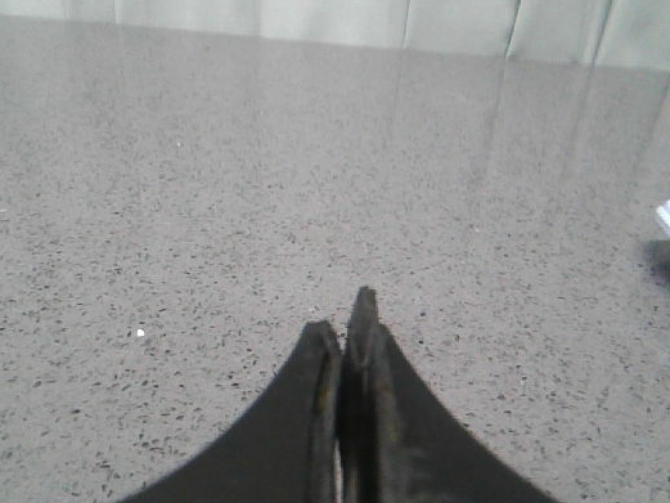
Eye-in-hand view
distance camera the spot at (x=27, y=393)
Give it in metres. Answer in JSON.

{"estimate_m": 0.229}

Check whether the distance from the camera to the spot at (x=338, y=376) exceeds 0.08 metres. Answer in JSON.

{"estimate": true}

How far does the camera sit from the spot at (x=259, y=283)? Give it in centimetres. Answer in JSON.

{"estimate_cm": 29.5}

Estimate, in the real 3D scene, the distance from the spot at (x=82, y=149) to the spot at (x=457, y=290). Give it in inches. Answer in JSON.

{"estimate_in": 10.2}

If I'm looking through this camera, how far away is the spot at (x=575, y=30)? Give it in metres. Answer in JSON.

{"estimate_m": 0.673}

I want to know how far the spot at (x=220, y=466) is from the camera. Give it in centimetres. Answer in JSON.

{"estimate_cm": 7.2}

